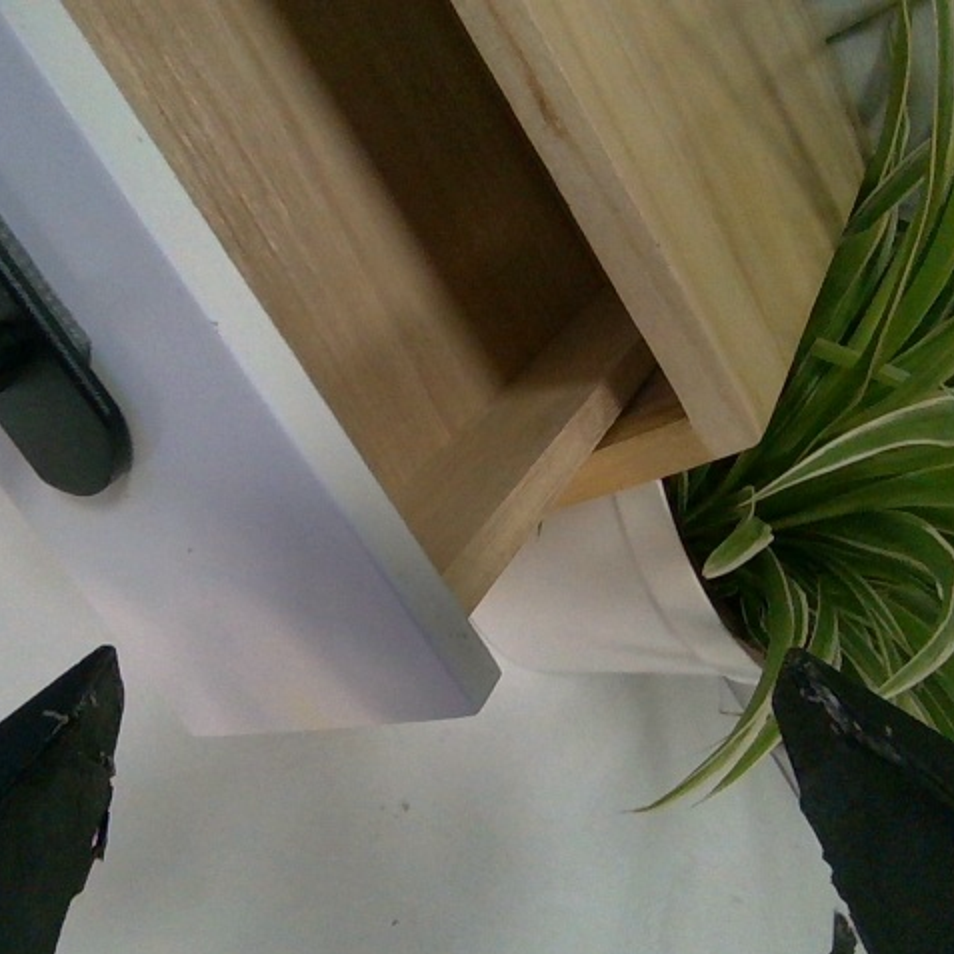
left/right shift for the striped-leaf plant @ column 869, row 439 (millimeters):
105 right
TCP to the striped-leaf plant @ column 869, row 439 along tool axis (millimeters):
85
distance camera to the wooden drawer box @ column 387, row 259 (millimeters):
224
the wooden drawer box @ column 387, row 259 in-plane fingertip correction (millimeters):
3 left and 14 up
